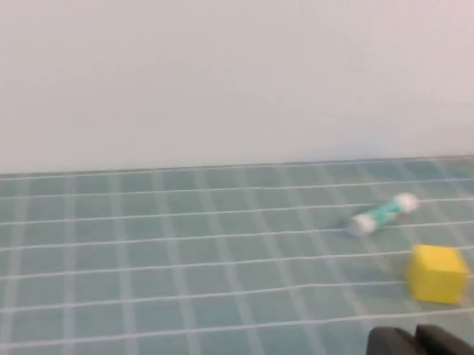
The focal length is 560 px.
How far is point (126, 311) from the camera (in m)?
0.454
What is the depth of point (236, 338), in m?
0.436
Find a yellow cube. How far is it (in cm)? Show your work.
Position in the image: (436, 270)
Endpoints: (434, 301), (440, 247)
Size in pixels = √((440 − 434)² + (301 − 247)²) = 54 px
Actual size ≈ 4.6 cm
Depth = focal length × actual size / size in pixels = 560 × 4.6 / 54 = 47.7 cm
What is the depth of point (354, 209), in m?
0.585
